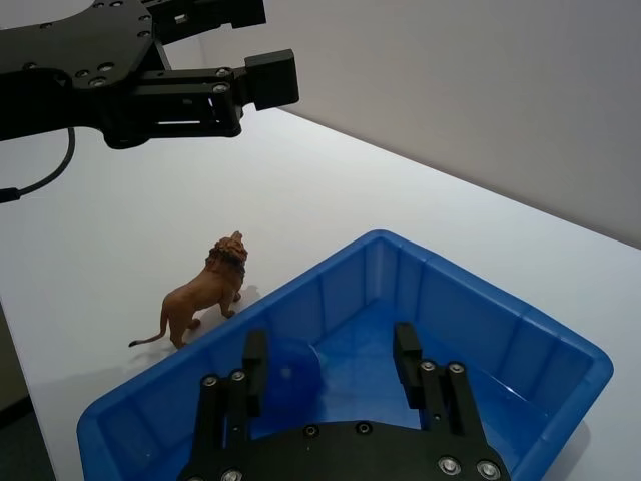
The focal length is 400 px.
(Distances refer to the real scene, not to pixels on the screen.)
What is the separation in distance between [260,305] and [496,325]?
157 millimetres

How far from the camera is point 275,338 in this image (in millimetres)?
275

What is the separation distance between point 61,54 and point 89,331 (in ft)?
0.928

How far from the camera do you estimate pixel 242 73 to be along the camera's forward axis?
147 millimetres

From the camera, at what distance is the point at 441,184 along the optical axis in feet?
1.639

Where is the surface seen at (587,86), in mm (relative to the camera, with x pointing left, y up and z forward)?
(-256, 147, 371)

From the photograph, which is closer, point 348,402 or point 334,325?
point 348,402

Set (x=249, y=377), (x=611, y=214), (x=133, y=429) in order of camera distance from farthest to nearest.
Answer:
(x=611, y=214) → (x=133, y=429) → (x=249, y=377)

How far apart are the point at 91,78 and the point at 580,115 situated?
0.425 metres

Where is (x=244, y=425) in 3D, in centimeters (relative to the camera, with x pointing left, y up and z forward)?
(2.3, -5.9, 12.5)

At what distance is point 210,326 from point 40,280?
0.717 feet

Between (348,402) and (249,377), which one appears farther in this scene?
(348,402)

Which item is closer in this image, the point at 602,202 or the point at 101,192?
the point at 602,202

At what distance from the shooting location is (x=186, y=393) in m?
0.245

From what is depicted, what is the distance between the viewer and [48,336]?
36.1cm

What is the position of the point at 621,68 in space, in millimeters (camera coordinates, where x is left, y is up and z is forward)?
(-268, 153, 346)

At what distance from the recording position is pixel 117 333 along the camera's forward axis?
35.5 cm

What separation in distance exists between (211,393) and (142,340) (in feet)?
0.780

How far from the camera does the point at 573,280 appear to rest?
14.21 inches

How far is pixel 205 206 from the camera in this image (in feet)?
1.628

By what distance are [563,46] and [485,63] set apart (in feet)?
0.261

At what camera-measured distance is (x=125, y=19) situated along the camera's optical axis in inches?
6.68

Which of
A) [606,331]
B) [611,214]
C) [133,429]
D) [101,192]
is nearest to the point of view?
[133,429]
